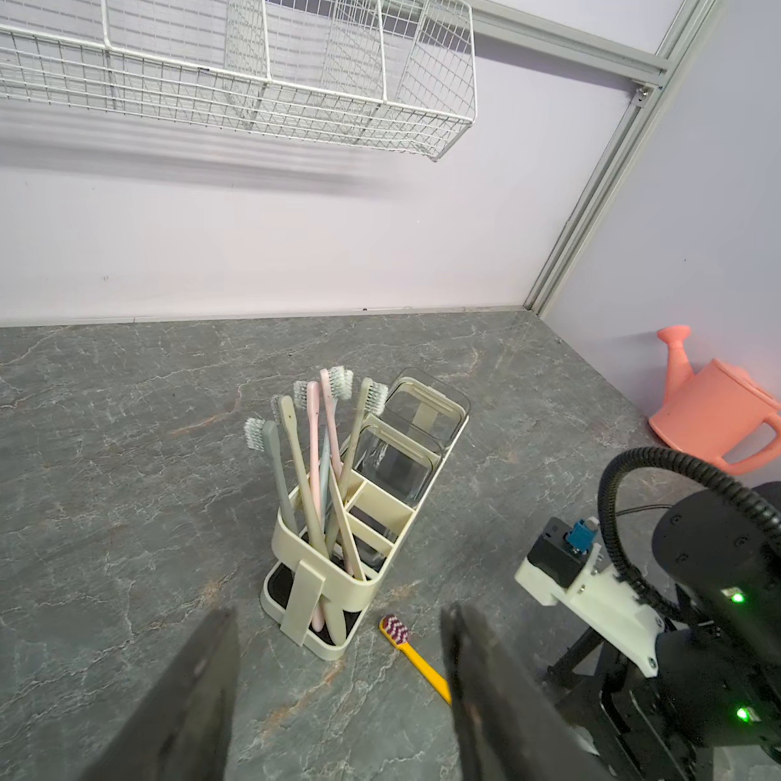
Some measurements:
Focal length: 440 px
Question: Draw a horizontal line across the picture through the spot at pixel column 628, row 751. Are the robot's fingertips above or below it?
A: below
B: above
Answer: B

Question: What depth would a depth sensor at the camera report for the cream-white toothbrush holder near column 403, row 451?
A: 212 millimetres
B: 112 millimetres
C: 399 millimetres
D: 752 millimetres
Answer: C

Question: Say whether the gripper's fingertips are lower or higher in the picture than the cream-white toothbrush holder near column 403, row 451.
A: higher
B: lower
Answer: B

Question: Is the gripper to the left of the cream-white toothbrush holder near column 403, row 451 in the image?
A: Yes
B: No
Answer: A

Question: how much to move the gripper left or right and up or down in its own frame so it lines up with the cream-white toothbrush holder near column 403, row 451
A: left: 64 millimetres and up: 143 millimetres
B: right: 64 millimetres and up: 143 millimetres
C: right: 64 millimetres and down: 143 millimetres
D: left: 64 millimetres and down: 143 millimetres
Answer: C

